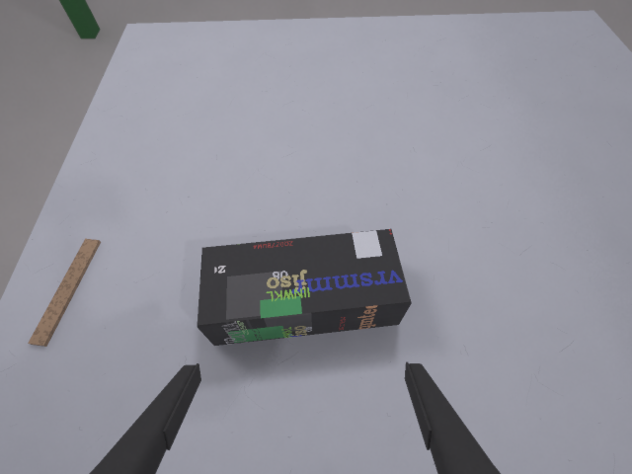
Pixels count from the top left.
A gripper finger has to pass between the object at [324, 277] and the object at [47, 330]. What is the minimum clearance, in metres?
about 0.102 meters
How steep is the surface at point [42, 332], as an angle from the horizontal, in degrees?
about 0 degrees
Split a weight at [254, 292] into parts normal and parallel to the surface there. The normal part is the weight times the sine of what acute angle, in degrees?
about 90 degrees
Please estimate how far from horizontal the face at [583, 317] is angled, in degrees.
about 0 degrees
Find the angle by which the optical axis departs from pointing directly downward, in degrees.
about 32 degrees
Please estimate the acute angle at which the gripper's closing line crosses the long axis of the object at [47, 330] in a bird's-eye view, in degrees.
about 83 degrees
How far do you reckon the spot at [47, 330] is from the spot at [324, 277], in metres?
about 0.198 meters
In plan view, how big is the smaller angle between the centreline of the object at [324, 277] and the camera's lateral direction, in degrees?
about 6 degrees
